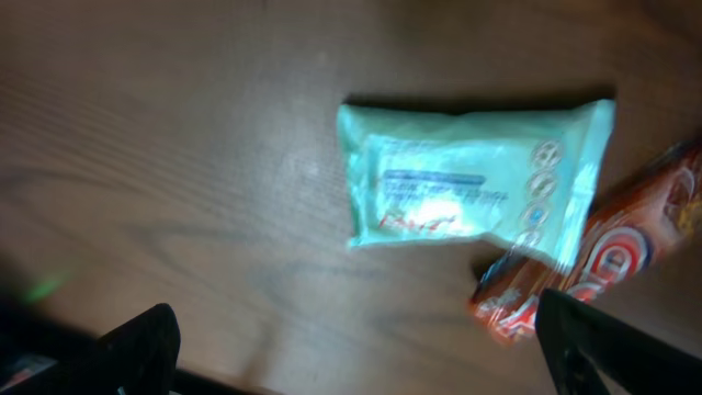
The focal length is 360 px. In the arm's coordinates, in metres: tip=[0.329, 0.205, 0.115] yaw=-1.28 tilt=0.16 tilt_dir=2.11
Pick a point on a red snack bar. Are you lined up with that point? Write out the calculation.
Red snack bar: at (647, 219)
Going straight down, the gripper lands at: (378, 178)
Error right in the image: about 0.134 m
Error up in the image: about -0.015 m
Image right, in the arm's axes = (cos(yaw), sin(yaw)) = (cos(-1.28), sin(-1.28)) = (0.287, -0.958)
Image up, in the arm's axes = (-sin(yaw), cos(yaw)) = (0.958, 0.287)
Move = error right * image right + error up * image up = 0.134 * (0.287, -0.958) + (-0.015) * (0.958, 0.287) = (0.024, -0.133) m
New position = tip + move = (0.329, 0.205) + (0.024, -0.133) = (0.353, 0.072) m
Distance to move = sqrt(0.024^2 + (-0.133)^2) = 0.135 m
Lined up (within 0.02 m)? 0.135 >= 0.02, so no
